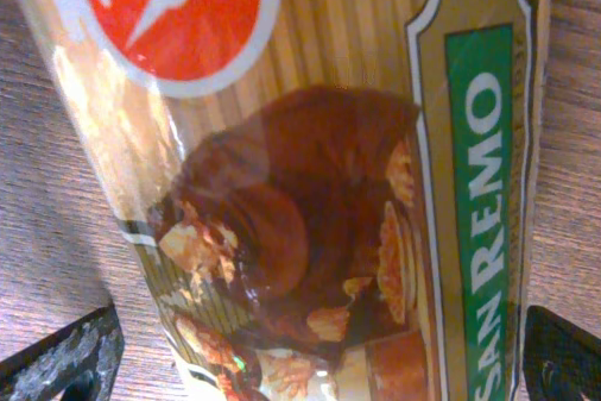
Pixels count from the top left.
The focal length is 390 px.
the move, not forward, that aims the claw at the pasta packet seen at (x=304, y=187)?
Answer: left 0.2 cm, up 5.2 cm
